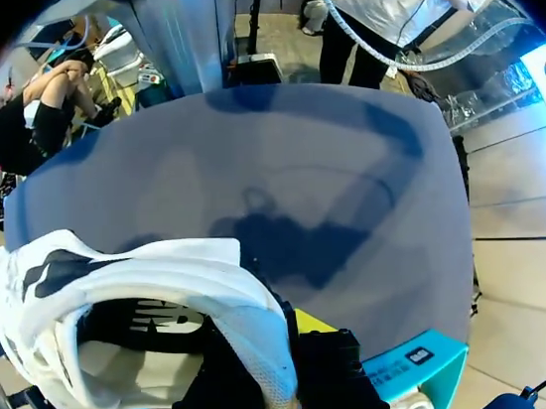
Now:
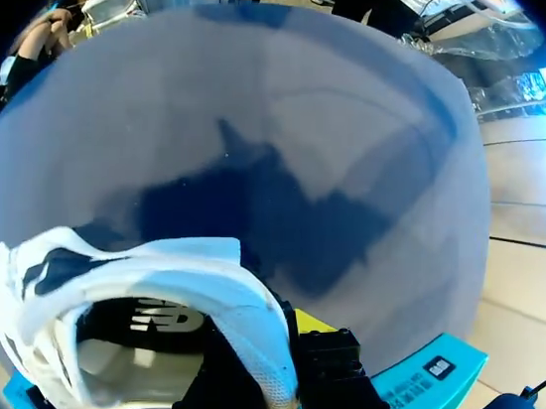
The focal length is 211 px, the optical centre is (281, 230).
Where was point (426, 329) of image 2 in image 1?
[407, 324]
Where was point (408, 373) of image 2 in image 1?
[391, 360]
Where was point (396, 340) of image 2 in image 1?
[377, 332]
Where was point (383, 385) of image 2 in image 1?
[369, 368]
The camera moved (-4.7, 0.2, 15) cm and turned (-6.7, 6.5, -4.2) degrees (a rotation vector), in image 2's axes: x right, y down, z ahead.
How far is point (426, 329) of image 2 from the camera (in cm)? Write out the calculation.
Same point in image 1: (407, 324)
Lens distortion: too large to triangulate
Estimated depth ≈ 30.6 cm
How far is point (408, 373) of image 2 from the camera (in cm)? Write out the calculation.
Same point in image 1: (391, 360)
Lens distortion: too large to triangulate
Estimated depth ≈ 25.8 cm
